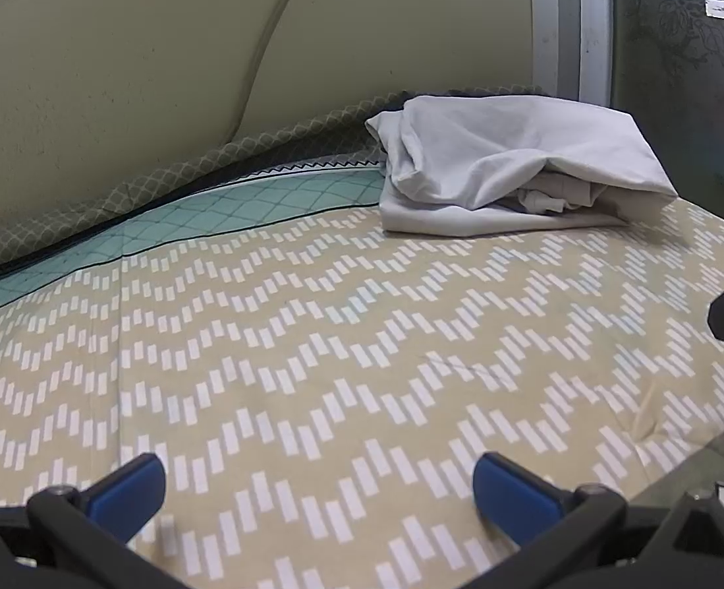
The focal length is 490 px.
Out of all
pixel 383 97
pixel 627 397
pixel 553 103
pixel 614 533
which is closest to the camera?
pixel 614 533

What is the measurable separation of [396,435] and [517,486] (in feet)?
0.22

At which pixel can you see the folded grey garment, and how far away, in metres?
[512, 168], 0.309 metres

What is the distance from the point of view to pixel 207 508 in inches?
5.76

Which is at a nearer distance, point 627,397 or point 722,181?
point 627,397

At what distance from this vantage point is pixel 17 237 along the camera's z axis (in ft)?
1.12

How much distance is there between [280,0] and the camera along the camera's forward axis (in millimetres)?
391

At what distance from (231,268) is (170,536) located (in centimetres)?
18.0

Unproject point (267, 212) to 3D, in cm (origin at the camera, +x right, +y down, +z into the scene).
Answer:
(-6.8, -6.0, 35.0)

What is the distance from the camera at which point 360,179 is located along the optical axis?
393 mm

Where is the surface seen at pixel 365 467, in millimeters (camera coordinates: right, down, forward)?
(2, 58, 160)

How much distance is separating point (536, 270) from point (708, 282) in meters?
0.12

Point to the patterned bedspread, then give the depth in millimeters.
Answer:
(314, 340), 222 millimeters

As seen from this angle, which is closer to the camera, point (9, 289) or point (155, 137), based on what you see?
point (9, 289)

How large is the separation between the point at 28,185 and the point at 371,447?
0.38 metres

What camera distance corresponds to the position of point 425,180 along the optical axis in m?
0.30

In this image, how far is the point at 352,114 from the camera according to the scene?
0.45 metres

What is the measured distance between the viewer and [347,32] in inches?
17.13

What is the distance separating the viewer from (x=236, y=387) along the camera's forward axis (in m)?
0.20
